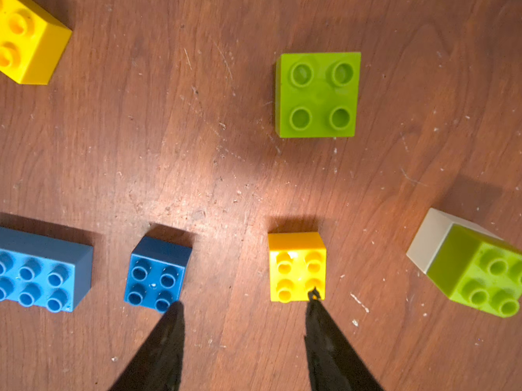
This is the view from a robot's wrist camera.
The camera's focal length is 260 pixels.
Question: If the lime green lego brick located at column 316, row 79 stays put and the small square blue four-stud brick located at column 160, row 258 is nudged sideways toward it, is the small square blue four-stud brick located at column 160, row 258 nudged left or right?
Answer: Right

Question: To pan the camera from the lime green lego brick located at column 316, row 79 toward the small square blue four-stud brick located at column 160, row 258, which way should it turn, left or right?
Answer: Left

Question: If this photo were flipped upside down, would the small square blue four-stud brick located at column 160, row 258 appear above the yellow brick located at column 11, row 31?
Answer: Yes

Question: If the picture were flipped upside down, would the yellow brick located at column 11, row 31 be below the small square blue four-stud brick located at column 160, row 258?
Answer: Yes

